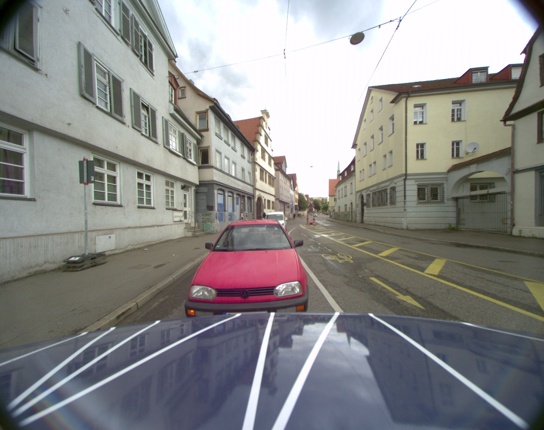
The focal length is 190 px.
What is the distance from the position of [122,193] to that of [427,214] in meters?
19.9

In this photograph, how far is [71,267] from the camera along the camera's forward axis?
15.8 feet

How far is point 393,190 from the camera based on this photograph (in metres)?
17.4

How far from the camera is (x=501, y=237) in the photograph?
35.5ft

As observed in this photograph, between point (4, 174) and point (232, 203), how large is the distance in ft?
44.8

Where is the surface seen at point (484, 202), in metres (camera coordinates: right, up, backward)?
(16.68, 1.17, -15.05)

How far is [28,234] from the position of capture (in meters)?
4.50

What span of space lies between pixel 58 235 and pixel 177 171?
6.52 m

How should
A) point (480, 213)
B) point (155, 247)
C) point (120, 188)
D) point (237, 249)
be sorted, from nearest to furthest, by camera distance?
point (237, 249) → point (120, 188) → point (155, 247) → point (480, 213)

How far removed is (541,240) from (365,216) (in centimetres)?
1505

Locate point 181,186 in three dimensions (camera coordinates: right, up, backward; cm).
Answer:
(-565, 186, -1176)

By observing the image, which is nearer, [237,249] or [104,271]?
[237,249]

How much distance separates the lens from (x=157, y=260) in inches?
263

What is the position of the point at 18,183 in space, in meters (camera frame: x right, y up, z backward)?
(-6.09, 0.81, -4.57)

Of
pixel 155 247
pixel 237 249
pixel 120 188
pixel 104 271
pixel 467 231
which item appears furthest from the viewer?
pixel 467 231

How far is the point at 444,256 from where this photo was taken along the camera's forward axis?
712 cm

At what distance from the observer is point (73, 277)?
15.7ft

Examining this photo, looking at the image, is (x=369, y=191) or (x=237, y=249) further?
(x=369, y=191)

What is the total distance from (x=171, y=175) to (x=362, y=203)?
23590mm

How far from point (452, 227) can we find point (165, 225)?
20.0 m

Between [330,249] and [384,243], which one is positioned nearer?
[330,249]

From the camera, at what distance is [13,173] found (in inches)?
172

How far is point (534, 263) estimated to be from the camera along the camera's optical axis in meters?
6.19
